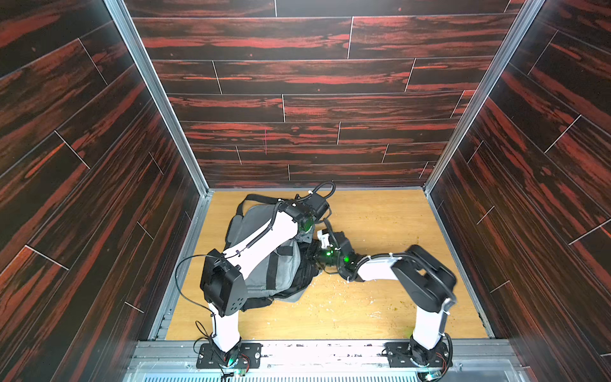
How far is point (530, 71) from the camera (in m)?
0.689
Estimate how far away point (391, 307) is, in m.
0.853
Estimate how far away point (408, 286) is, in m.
0.517
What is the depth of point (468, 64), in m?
0.800
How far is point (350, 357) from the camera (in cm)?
76.2
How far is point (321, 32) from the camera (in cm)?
71.2
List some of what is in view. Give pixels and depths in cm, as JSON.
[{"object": "aluminium front rail", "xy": [325, 361], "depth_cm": 73.9}]
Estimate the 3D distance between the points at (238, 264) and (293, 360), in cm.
47.5
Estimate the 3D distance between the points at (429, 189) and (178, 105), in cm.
123.8
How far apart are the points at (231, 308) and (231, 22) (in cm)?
80.5
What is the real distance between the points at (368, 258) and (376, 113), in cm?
59.1
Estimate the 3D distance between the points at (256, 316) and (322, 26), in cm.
96.6
